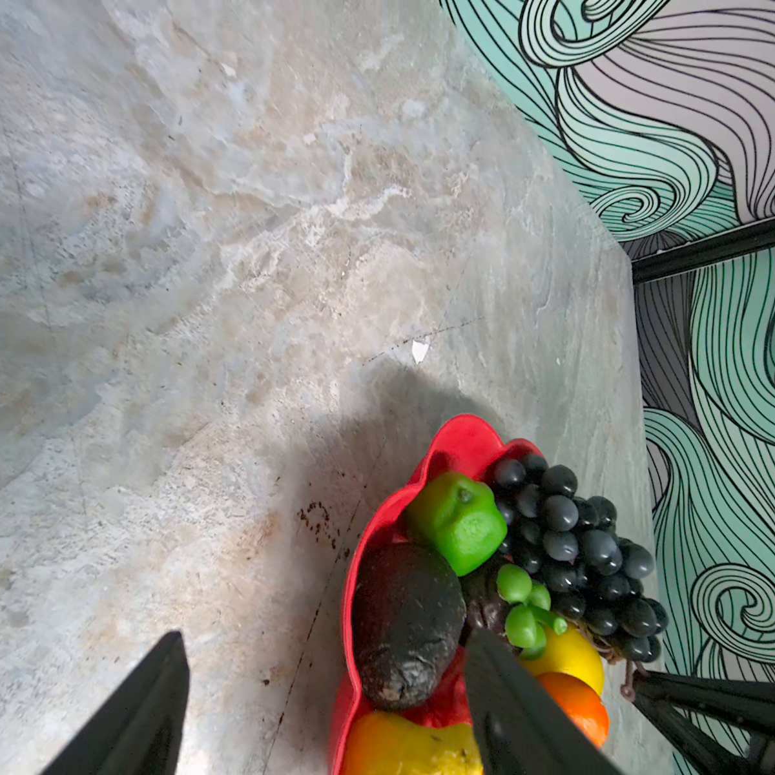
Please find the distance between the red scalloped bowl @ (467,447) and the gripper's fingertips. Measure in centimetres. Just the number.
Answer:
18.6
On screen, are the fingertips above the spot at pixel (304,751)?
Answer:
yes
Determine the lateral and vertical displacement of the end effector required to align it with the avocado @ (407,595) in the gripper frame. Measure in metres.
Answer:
0.037 to the right / 0.071 down
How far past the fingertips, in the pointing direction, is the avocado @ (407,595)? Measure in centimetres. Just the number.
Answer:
7.3
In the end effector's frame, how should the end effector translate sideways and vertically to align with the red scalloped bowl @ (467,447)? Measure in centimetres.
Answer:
8.6 to the right / 5.3 down
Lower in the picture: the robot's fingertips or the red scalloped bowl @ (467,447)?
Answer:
the robot's fingertips
